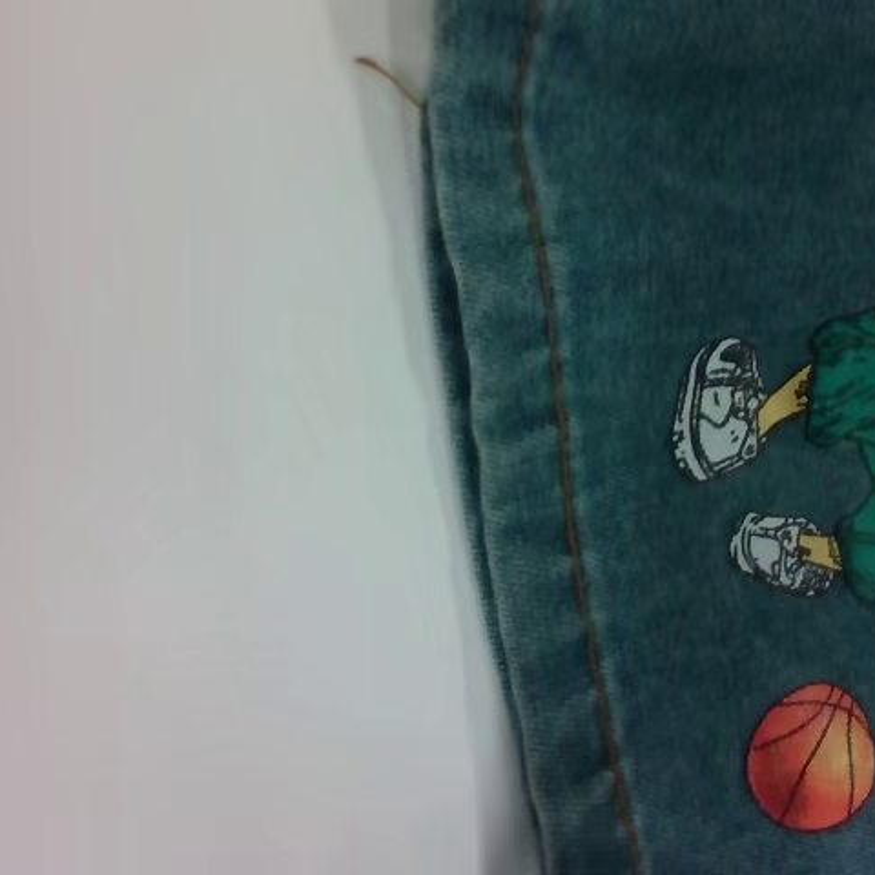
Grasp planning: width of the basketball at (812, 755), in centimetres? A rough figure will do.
3cm
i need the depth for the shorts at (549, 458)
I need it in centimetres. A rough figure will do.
18cm
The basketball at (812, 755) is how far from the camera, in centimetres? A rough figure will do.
20cm
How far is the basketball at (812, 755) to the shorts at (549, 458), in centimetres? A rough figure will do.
8cm
